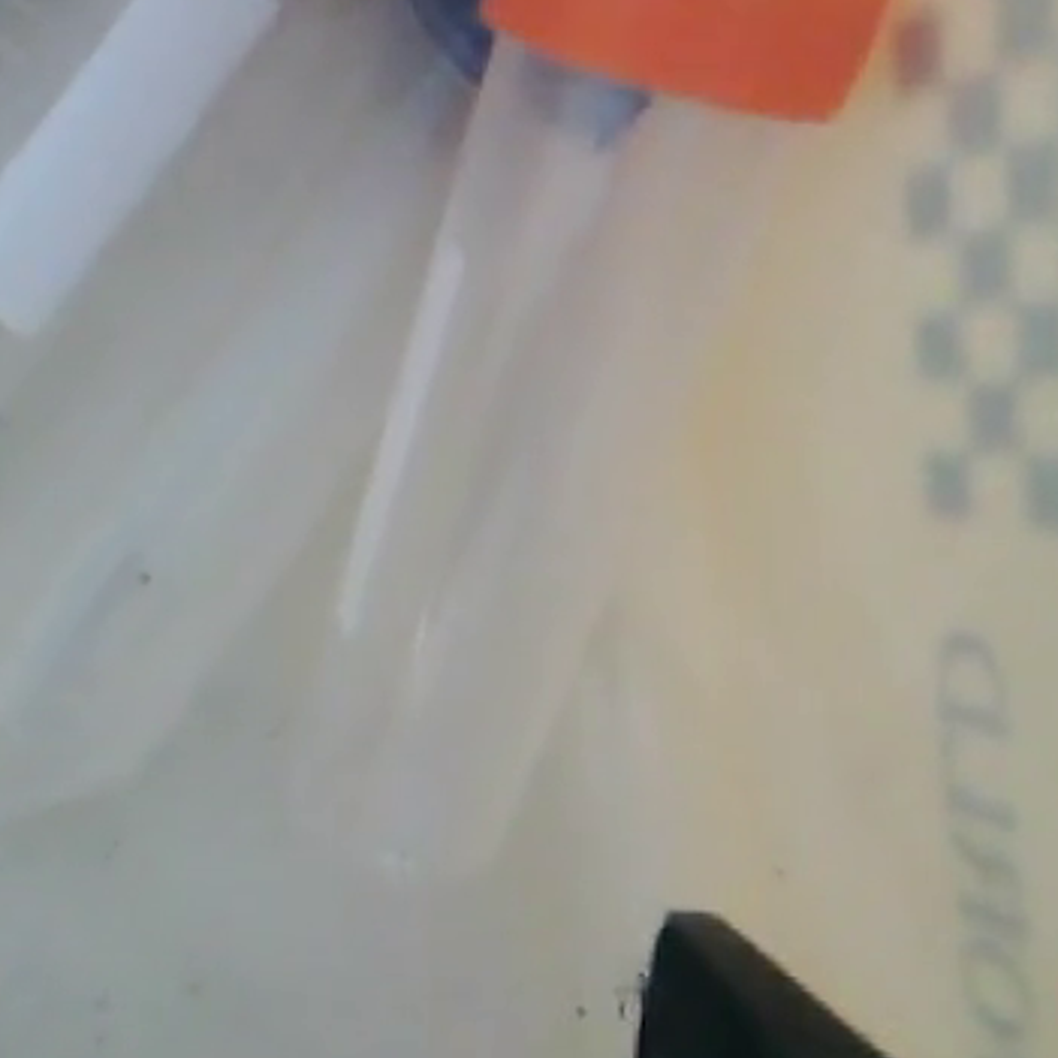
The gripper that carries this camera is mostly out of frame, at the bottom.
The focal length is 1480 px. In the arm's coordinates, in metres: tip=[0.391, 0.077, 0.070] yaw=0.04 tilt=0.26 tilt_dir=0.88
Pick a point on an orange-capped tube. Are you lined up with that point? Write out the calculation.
Orange-capped tube: pixel (435, 655)
Where the gripper would land: (217, 781)
Error right in the picture ≈ 0.028 m
Error up in the picture ≈ 0.016 m
Picture right, in the arm's axes = (cos(yaw), sin(yaw)) = (cos(0.04), sin(0.04)) = (0.999, 0.040)
Picture up, in the arm's axes = (-sin(yaw), cos(yaw)) = (-0.040, 0.999)
Move = error right × picture right + error up × picture up = 0.028 × (0.999, 0.040) + 0.016 × (-0.040, 0.999) = (0.027, 0.017) m
Goal = tip + move = (0.391, 0.077) + (0.027, 0.017) = (0.418, 0.094) m
Length of the move = √(0.027² + 0.017²) = 0.032 m
Lined up (within 0.02 m)? 0.032 ≥ 0.02, so no
